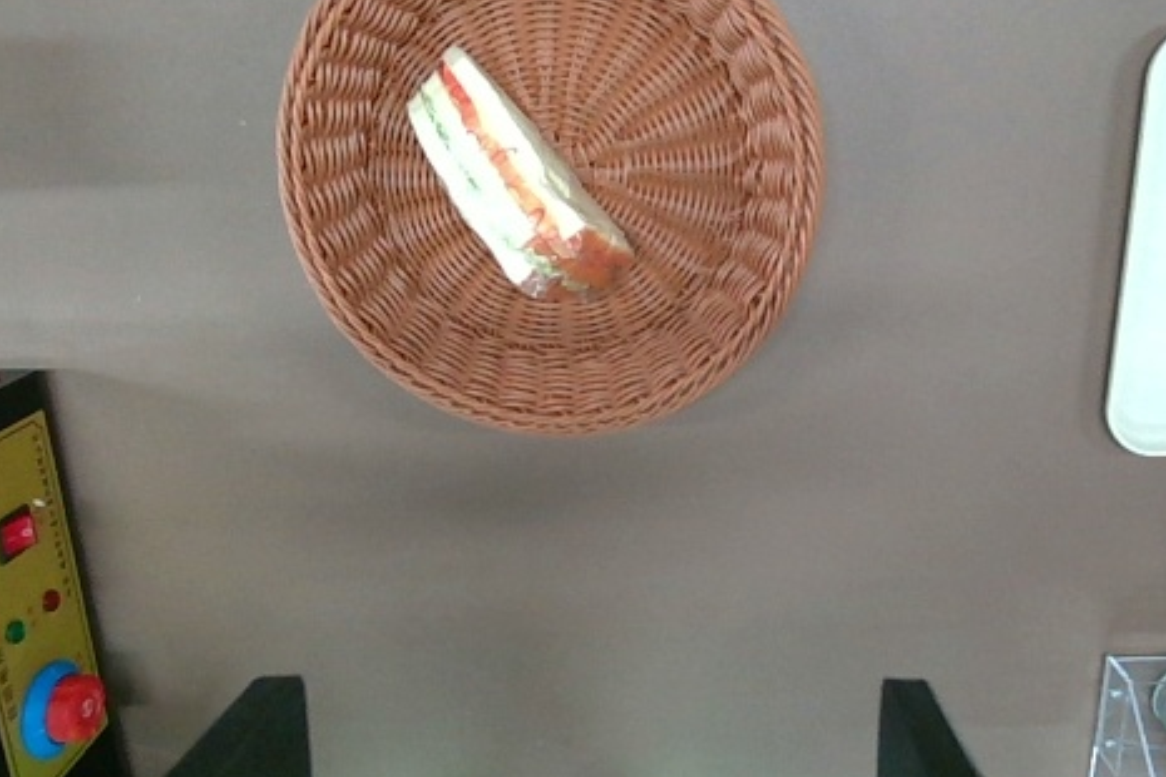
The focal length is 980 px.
**Real dimensions only: which is smaller, the basket near (x=718, y=68) or the sandwich?**
The sandwich.

**From the camera's view, compared with the sandwich, is the basket near (x=718, y=68) right or left?**
Right.

